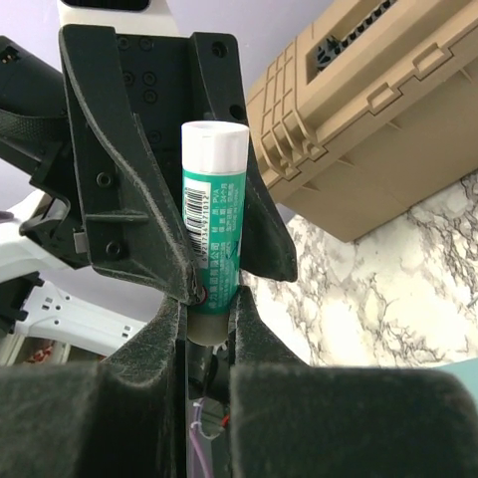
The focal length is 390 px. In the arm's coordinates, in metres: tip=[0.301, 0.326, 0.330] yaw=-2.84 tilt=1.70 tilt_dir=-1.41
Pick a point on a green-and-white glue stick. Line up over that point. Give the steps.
Green-and-white glue stick: pixel (212, 213)
Spot straight below the gripper: (217, 292)
Error right in the image ≈ 0.033 m
Error up in the image ≈ -0.009 m (as if seen from straight overhead; perspective puts the point's pixel above the landing spot)
Image right, in the arm's axes = (cos(yaw), sin(yaw)) = (cos(-2.84), sin(-2.84)) = (-0.955, -0.297)
Image up, in the arm's axes = (-sin(yaw), cos(yaw)) = (0.297, -0.955)
Move = error right * image right + error up * image up = 0.033 * (-0.955, -0.297) + (-0.009) * (0.297, -0.955) = (-0.034, -0.001) m
Goal = tip + move = (0.301, 0.326) + (-0.034, -0.001) = (0.267, 0.325) m
Distance to move = sqrt((-0.034)^2 + (-0.001)^2) = 0.034 m
Lined up to begin with (within 0.02 m)? 0.034 >= 0.02, so no
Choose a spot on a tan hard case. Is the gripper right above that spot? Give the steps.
Tan hard case: pixel (389, 111)
Spot straight below the gripper: (217, 292)
Error right in the image ≈ 0.082 m
Error up in the image ≈ 0.271 m
Image right, in the arm's axes = (cos(yaw), sin(yaw)) = (cos(-2.84), sin(-2.84)) = (-0.955, -0.297)
Image up, in the arm's axes = (-sin(yaw), cos(yaw)) = (0.297, -0.955)
Move = error right * image right + error up * image up = 0.082 * (-0.955, -0.297) + 0.271 * (0.297, -0.955) = (0.002, -0.283) m
Goal = tip + move = (0.301, 0.326) + (0.002, -0.283) = (0.303, 0.043) m
Distance to move = sqrt(0.002^2 + (-0.283)^2) = 0.283 m
Lined up (within 0.02 m)? 0.283 >= 0.02, so no
